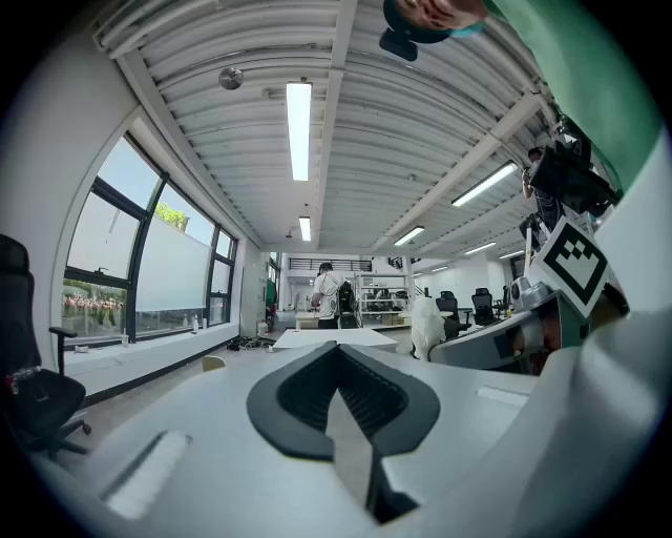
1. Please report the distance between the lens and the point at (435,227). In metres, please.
3.885 m
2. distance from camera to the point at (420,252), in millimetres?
5054 mm
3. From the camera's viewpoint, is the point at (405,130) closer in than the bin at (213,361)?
No
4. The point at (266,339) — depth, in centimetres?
312.8 cm
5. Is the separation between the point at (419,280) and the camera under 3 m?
No
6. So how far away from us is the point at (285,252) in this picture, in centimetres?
514.0 cm
